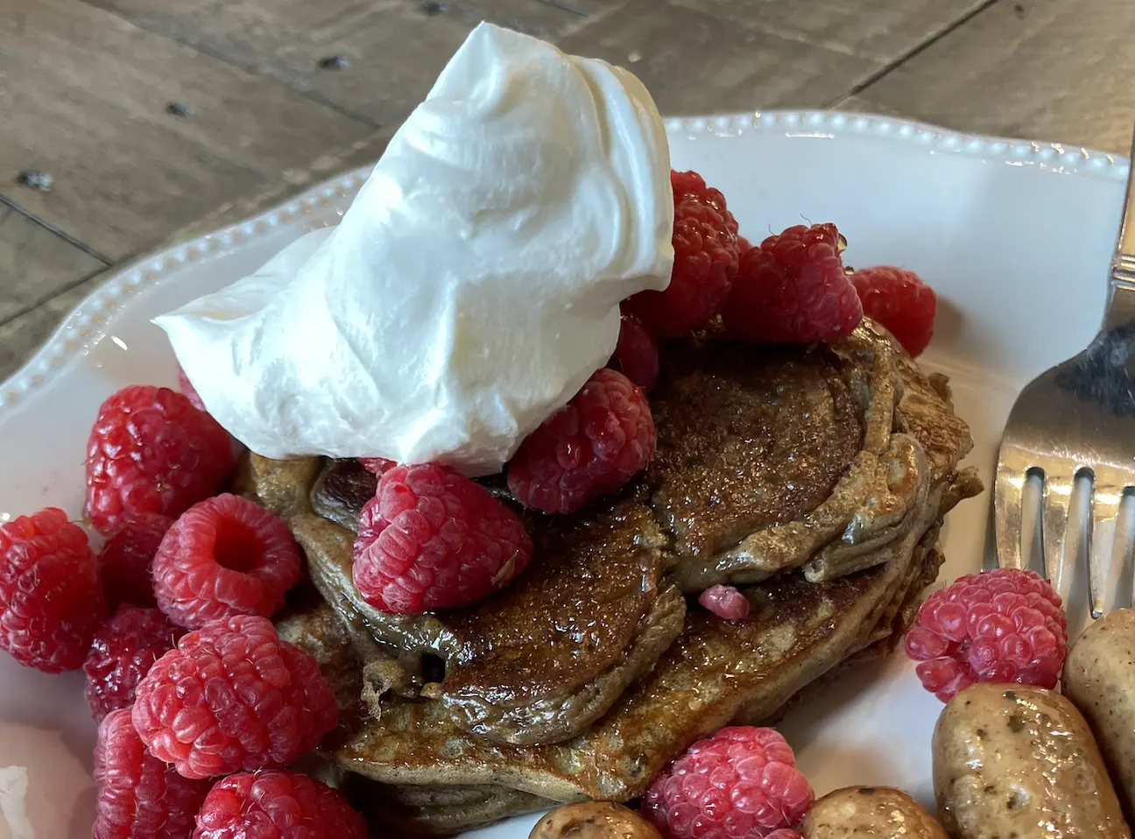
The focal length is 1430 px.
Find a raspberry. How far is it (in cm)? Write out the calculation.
Position in the image: (232, 700)
Edge pixels: (134, 711), (329, 688)
Span in the image = √((329 - 134)² + (711 - 688)²) = 196 px
True span ≈ 2.2 cm
Depth = focal length × true span / span in the image = 1430 × 2.2 / 196 = 16.1 cm
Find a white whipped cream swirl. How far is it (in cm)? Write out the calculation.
Position in the image: (451, 274)
Edge pixels: (242, 441), (655, 110)
Span in the image = √((655 - 242)² + (441 - 110)²) = 529 px
True span ≈ 6.1 cm
Depth = focal length × true span / span in the image = 1430 × 6.1 / 529 = 16.5 cm
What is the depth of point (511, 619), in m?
0.173
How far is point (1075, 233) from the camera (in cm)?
21.6
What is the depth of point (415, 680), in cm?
17.5
